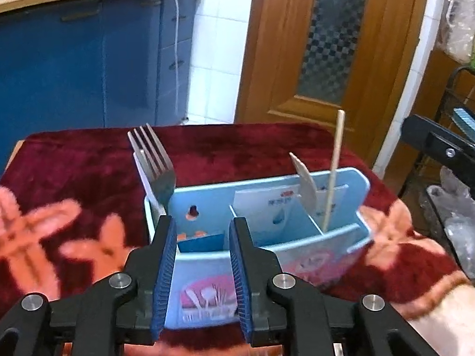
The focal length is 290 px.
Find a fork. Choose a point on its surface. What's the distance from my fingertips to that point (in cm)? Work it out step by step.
Where the fingertips would meet: pixel (204, 225), depth ~ 13.1 cm
Fork: pixel (147, 146), depth ~ 19.4 cm
Forward = object depth - fingertip depth = 19.4 - 13.1 = 6.3 cm
Right of the fingertips ~ -3.9 cm
Down from the fingertips ~ -3.6 cm
Distance = sqrt(forward**2 + right**2 + down**2) = sqrt(6.3**2 + (-3.9)**2 + (-3.6)**2) = 8.2 cm
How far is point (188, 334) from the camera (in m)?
0.208
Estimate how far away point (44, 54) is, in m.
0.625
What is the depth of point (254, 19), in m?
1.319
